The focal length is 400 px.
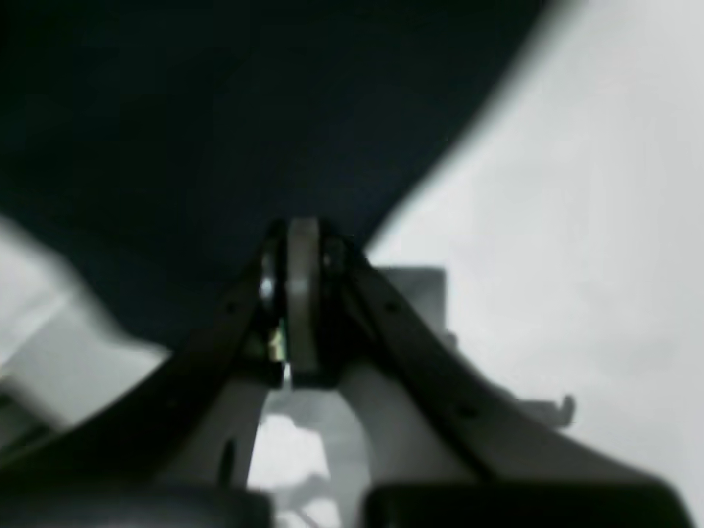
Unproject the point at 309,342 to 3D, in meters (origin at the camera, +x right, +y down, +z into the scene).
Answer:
(-0.010, 0.018, 0.094)

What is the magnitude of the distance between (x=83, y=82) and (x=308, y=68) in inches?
4.34

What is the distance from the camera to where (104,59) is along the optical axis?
0.178m

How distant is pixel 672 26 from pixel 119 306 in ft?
0.906

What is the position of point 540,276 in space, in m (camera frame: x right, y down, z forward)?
(0.084, 0.006, 0.191)

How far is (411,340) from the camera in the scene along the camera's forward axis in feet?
0.245

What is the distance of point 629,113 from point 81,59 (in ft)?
0.802

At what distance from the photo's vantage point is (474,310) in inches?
7.70

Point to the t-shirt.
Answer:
(190, 132)

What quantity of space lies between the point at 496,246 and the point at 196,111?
5.96 inches

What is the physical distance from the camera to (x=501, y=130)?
0.179m

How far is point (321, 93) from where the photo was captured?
17.8cm

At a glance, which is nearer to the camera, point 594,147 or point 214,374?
point 214,374

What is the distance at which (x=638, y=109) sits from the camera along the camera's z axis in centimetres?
17.5

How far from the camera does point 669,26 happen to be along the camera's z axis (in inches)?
6.60

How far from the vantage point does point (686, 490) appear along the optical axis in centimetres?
20.9
